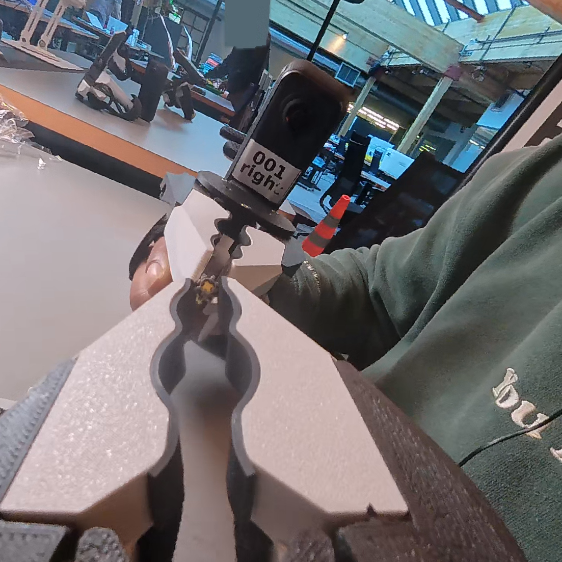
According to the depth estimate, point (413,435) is 3.2 in from the camera.
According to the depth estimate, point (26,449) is 2.5 in from the camera.
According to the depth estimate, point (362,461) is 2.9 in from the camera.
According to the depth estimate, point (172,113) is 50.9 in from the camera.
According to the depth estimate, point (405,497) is 2.7 in from the camera.
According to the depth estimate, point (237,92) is 126.7 in from the camera.
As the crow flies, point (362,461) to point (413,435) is 0.5 in.
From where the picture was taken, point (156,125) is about 35.8 in away.
